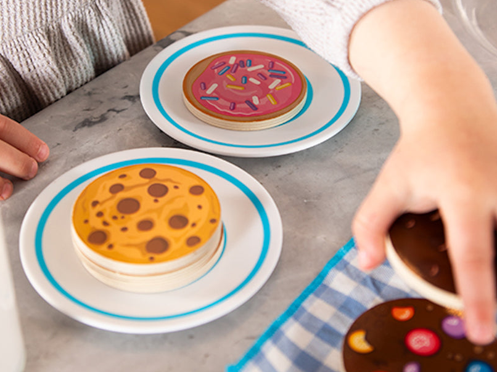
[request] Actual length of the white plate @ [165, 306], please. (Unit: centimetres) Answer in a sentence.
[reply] I'd guess 12.4 cm.
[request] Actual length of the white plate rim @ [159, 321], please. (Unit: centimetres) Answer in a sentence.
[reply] I'd guess 12.6 cm.
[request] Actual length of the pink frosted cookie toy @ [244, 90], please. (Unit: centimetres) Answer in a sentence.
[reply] I'd guess 7.1 cm.
